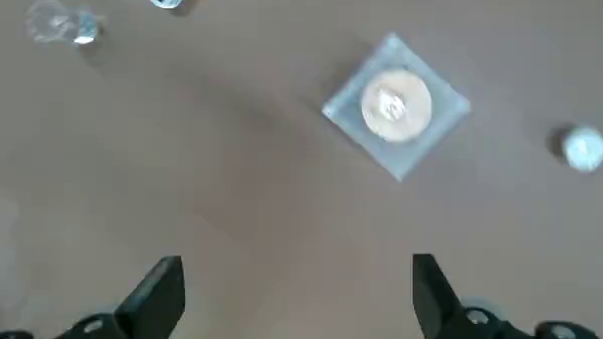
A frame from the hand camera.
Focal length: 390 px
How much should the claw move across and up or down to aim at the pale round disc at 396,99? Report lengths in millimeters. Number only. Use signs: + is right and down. +94, -44
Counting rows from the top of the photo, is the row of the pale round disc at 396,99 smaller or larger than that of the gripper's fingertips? smaller
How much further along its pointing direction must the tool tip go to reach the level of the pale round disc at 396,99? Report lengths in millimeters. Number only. 310
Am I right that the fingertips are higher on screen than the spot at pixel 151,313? yes
